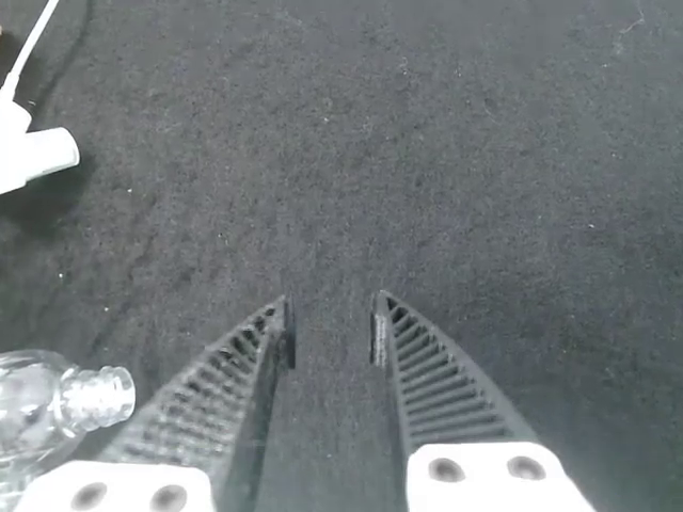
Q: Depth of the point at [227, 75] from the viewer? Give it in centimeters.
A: 23.5 centimeters.
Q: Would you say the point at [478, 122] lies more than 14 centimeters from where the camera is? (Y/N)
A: Y.
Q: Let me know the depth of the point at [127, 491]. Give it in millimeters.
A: 76 millimeters.
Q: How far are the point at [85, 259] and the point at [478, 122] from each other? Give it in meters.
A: 0.182 meters.
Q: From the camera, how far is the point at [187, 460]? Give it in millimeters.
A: 87 millimeters.
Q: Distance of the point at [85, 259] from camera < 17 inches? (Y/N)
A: Y.
